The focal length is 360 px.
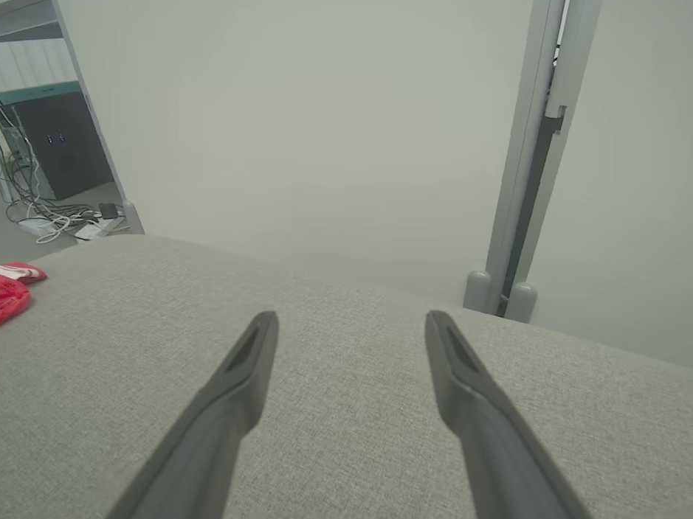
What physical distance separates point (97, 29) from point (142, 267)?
0.703 metres

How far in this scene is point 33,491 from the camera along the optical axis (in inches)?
7.26

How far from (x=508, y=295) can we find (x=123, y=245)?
617mm

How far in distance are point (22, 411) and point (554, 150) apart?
620 mm

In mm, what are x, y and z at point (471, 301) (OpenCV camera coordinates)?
(224, 77, 653)

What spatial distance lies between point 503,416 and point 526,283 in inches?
23.27

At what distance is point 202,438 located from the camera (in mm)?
64

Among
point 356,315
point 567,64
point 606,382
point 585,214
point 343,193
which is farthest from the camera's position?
point 343,193

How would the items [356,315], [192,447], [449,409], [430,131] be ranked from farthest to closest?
1. [430,131]
2. [356,315]
3. [449,409]
4. [192,447]

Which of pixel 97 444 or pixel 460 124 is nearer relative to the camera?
pixel 97 444

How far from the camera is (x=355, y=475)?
0.188 meters

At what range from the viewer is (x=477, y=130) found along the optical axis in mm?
542

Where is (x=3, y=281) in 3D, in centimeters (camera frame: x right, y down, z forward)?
(-34.7, 2.1, 35.5)

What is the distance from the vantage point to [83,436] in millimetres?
215

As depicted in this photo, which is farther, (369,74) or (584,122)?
(369,74)

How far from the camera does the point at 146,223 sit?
1066mm

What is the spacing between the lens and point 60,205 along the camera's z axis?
5.874ft

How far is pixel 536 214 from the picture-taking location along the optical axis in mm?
546

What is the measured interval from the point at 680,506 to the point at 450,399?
19.4 cm

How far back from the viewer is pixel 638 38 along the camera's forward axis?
40.9cm

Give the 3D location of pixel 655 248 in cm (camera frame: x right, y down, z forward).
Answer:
(41.4, -1.5, 48.2)

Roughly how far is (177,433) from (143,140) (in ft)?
3.329

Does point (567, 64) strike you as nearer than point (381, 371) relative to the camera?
No
